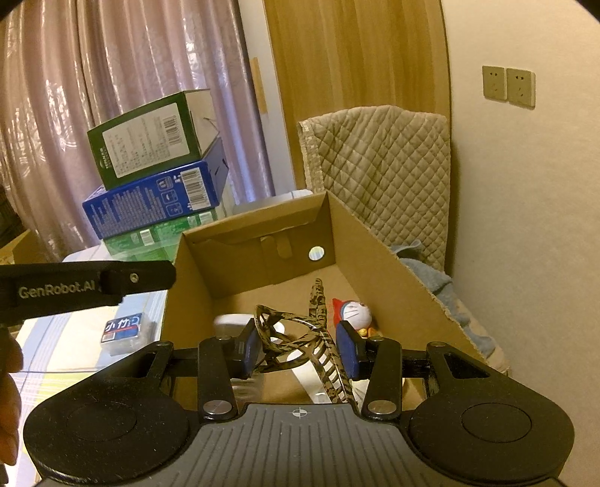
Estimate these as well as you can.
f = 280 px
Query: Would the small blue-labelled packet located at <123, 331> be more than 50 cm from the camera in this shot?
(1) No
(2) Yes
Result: 1
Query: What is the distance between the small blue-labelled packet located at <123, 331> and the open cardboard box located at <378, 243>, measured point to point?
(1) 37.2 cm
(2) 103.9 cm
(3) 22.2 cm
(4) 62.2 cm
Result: 1
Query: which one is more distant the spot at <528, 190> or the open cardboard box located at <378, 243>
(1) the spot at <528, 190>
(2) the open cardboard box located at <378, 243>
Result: 1
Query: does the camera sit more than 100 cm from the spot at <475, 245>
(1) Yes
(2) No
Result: 2
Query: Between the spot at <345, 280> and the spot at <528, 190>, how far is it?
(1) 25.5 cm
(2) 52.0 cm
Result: 2
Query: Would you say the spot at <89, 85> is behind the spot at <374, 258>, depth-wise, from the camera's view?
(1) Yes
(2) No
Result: 1
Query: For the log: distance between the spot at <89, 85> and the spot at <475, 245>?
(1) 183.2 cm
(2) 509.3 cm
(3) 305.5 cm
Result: 1
